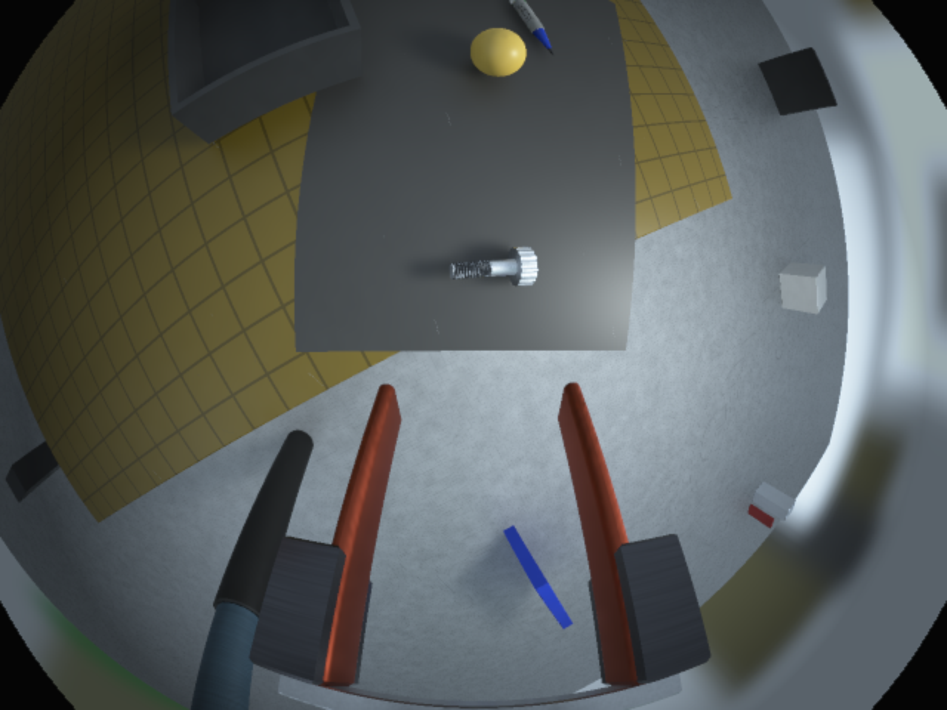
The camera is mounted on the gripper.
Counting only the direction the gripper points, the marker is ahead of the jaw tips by 33.5 cm.
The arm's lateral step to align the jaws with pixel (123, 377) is 40.8 cm to the left.
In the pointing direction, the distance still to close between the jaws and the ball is 25.2 cm.
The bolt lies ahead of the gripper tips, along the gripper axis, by 19.6 cm.
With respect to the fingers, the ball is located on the right.
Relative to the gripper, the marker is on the right.
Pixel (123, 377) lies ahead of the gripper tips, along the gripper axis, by 7.3 cm.
